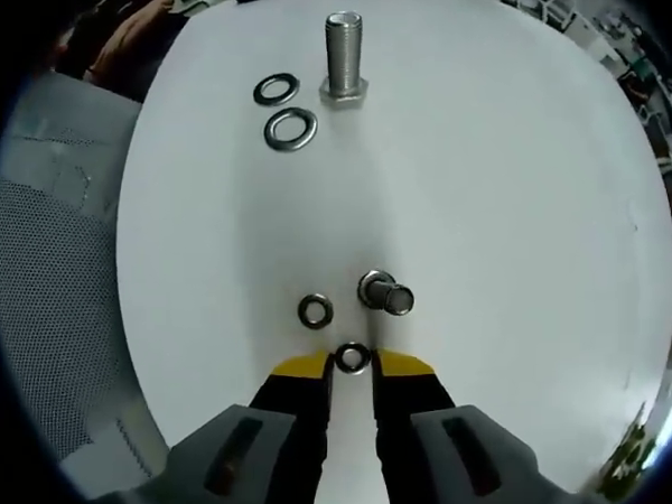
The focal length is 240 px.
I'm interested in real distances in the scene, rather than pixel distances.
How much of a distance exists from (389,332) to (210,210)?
13.2 cm

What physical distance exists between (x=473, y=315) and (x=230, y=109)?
0.730ft

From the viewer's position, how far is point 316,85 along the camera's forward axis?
14.4 cm

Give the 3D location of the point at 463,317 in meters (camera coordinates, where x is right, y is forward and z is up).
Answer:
(0.075, 0.123, -0.039)

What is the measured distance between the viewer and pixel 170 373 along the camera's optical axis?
0.127m

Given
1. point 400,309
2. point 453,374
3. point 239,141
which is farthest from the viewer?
point 239,141

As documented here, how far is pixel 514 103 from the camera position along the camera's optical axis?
13.8 centimetres

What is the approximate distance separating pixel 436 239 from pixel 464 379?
9.1 centimetres

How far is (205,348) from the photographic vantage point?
128mm

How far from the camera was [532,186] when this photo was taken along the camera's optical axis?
0.129 meters

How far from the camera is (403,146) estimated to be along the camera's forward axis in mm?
136

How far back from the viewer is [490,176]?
0.430 ft

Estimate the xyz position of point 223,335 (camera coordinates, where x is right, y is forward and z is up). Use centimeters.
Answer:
(-6.9, 12.8, -5.1)

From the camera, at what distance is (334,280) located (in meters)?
0.129

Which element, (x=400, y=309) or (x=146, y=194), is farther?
(x=146, y=194)

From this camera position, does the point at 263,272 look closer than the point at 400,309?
No

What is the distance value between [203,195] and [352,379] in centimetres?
14.8

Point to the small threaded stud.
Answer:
(383, 292)
